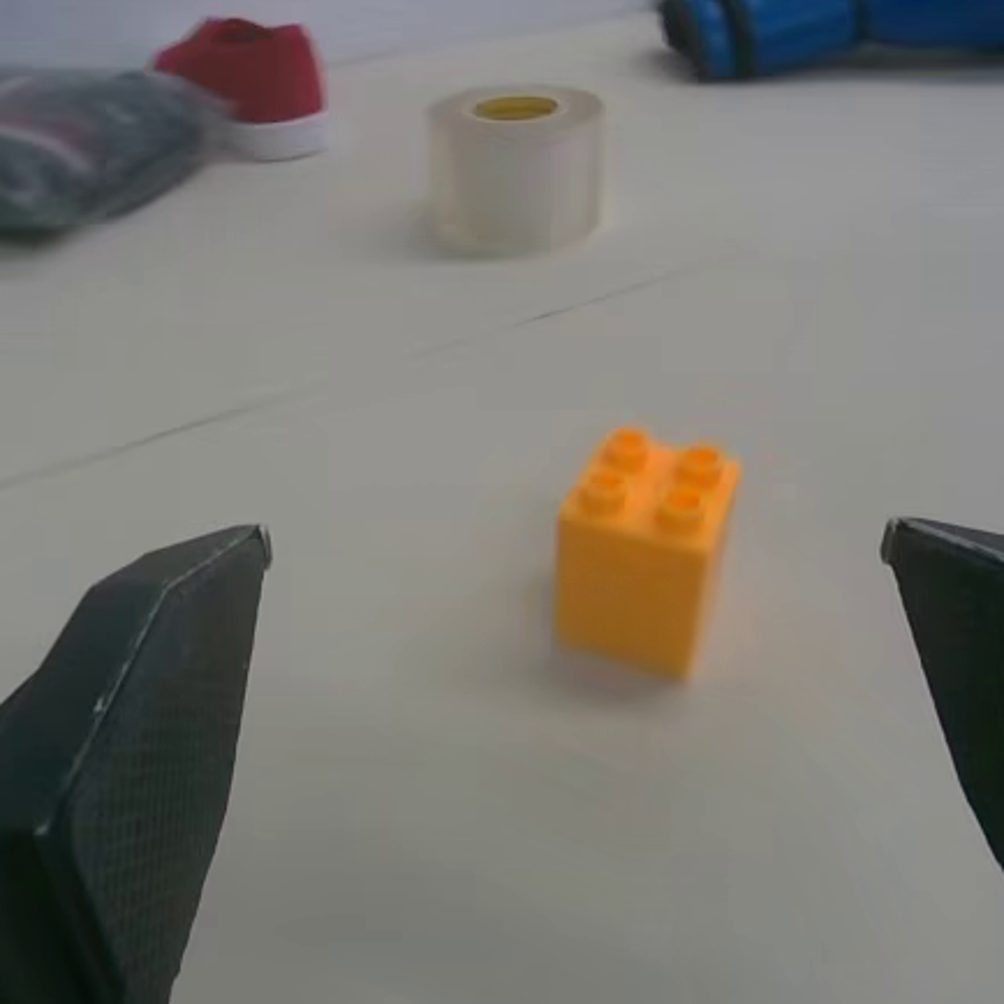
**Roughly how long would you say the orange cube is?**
Best guess, 5 cm.

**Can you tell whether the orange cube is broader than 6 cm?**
no

